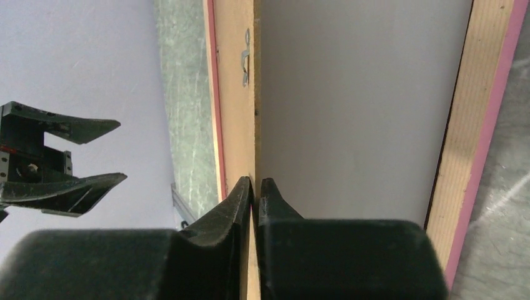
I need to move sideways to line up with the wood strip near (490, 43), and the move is 123 millimetres right.
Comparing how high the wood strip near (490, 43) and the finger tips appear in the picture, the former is higher.
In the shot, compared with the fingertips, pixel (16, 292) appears lower.
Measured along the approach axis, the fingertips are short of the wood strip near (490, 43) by 53 millimetres.
